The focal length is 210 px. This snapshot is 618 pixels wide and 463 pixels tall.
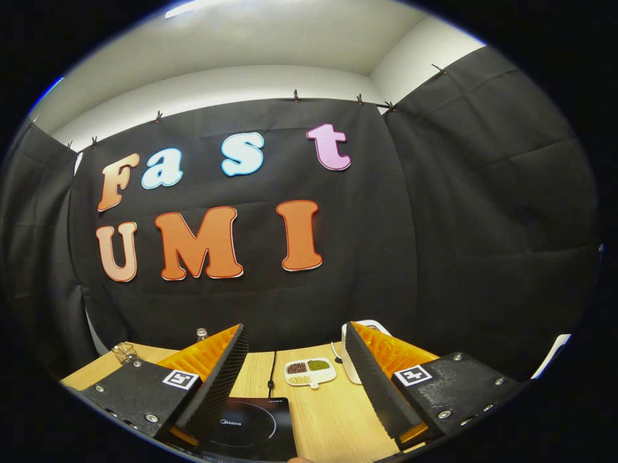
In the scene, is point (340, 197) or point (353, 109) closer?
point (340, 197)

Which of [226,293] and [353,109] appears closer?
[226,293]

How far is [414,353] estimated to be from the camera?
0.085 m

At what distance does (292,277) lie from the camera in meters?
0.779

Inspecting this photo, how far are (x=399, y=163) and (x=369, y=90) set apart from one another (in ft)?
4.302

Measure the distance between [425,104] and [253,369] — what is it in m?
1.519

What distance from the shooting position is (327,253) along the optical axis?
817 mm

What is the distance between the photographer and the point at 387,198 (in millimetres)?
901

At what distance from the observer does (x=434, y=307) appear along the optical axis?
77.6cm

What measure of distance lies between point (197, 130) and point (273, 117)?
0.380 meters

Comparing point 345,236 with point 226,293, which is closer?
point 226,293

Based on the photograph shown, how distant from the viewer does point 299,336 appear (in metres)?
0.760

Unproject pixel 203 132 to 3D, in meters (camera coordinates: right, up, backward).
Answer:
(-0.491, 0.542, -0.775)

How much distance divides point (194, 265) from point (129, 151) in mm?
824

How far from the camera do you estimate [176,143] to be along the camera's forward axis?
2.443 feet

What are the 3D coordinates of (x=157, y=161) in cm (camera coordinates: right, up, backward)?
(-70.4, 38.5, -71.7)

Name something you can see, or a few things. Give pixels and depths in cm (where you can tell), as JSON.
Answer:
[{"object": "dish", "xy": [309, 371], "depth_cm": 51.0}, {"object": "cooktop", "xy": [250, 427]}]

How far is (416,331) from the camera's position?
84.1cm
